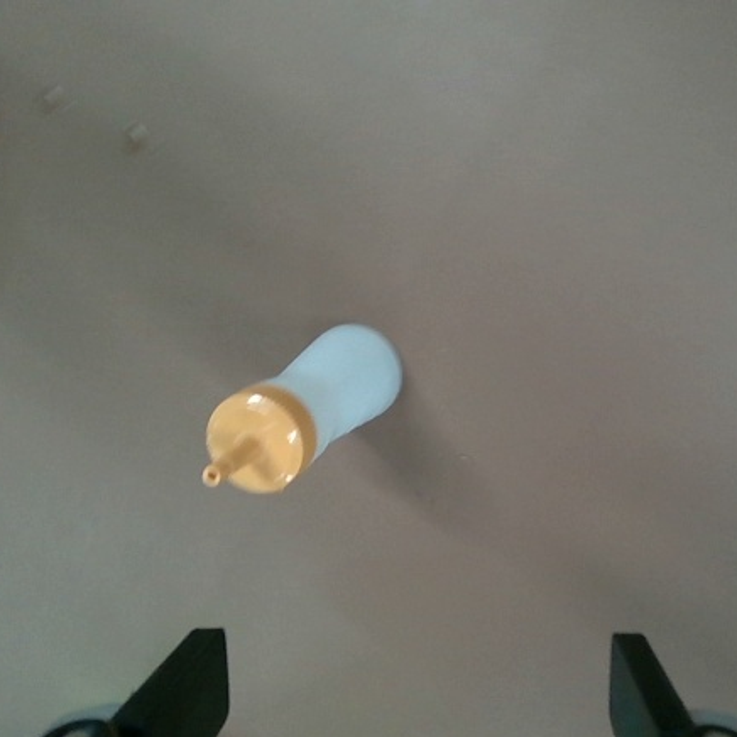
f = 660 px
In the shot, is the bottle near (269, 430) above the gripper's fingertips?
Yes.

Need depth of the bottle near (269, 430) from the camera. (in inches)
Roughly 12.5 inches.

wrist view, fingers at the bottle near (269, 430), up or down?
Up.

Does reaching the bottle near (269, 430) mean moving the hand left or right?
Left.

